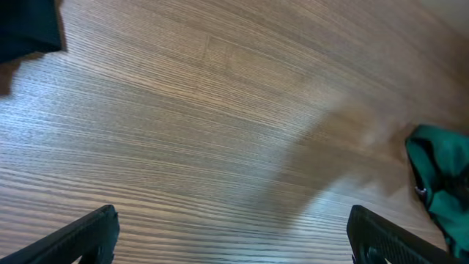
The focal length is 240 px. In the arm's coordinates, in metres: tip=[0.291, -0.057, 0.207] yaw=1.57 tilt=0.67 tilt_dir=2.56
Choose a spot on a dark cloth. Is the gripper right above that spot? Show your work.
Dark cloth: at (30, 26)
Where the gripper would land: (163, 172)
Offset right in the picture ≈ -0.135 m
Offset up in the picture ≈ 0.146 m
Picture right, in the arm's axes = (cos(yaw), sin(yaw)) = (cos(1.57), sin(1.57)) = (0.001, 1.000)
Picture up, in the arm's axes = (-sin(yaw), cos(yaw)) = (-1.000, 0.001)
Move = offset right × picture right + offset up × picture up = -0.135 × (0.001, 1.000) + 0.146 × (-1.000, 0.001) = (-0.146, -0.135) m
Goal = tip + move = (0.291, -0.057) + (-0.146, -0.135) = (0.145, -0.192) m
Length of the move = √((-0.146)² + (-0.135)²) = 0.199 m
Lined up (within 0.02 m)? 0.199 ≥ 0.02, so no
